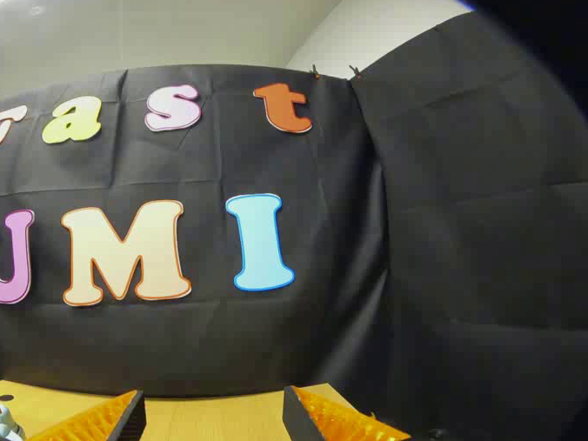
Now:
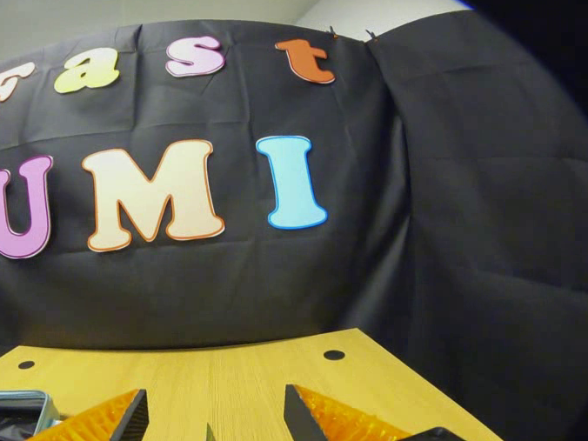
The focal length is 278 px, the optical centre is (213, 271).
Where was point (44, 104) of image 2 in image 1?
[32, 154]
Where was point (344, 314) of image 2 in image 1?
[313, 371]
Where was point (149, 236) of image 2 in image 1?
[119, 294]
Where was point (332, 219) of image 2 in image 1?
[299, 279]
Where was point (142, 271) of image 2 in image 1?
[113, 326]
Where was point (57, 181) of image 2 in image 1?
[39, 235]
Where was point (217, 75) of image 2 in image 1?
[192, 129]
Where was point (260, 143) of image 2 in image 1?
[230, 203]
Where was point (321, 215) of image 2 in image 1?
[287, 276]
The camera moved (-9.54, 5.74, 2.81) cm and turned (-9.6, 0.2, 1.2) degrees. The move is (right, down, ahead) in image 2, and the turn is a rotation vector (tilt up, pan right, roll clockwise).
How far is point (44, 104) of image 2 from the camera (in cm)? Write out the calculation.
Match in image 1: (32, 154)
Lens distortion: too large to triangulate
Estimated depth: about 63.8 cm
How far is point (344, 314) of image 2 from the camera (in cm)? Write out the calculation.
Match in image 1: (313, 371)
Lens distortion: too large to triangulate
Estimated depth: about 79.8 cm
